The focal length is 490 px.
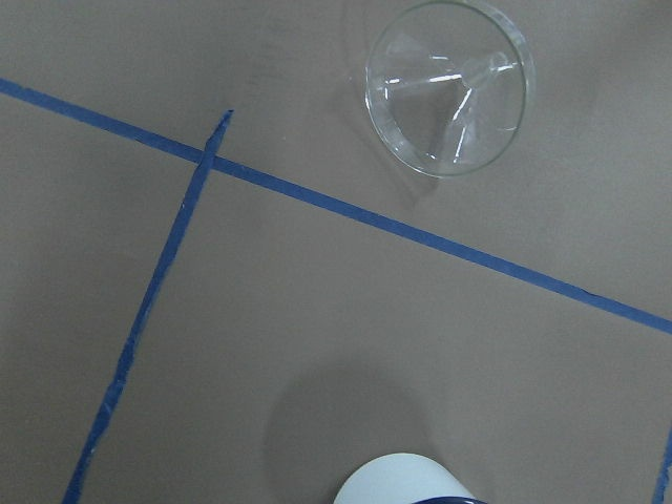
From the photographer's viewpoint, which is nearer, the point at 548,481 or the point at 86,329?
the point at 86,329

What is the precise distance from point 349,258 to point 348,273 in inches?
0.42

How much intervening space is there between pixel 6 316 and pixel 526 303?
1.186 ft

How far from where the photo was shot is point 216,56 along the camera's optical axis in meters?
0.350

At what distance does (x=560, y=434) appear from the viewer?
36.0 centimetres

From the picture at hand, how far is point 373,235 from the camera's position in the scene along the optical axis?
0.355 metres

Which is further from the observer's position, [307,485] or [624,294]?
[624,294]

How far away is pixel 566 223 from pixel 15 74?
1.348 feet

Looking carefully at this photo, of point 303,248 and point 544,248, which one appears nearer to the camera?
point 303,248

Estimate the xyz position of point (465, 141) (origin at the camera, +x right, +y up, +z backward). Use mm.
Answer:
(98, 86, -370)

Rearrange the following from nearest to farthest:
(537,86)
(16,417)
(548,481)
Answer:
1. (16,417)
2. (548,481)
3. (537,86)

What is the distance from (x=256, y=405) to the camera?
0.334 meters

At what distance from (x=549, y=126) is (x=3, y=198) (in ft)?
1.303

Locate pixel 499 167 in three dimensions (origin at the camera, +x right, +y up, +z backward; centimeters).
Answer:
(12.4, 6.6, -37.1)

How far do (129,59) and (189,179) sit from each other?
3.73 inches

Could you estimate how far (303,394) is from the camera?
0.339 m

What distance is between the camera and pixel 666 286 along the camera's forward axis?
0.381m

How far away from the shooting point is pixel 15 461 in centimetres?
31.2

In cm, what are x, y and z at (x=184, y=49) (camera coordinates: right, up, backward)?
(-10.8, 14.6, -34.8)

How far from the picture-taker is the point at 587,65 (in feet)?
1.275

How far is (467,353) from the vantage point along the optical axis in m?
0.356

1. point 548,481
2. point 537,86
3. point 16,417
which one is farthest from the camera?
point 537,86

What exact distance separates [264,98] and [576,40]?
0.255m
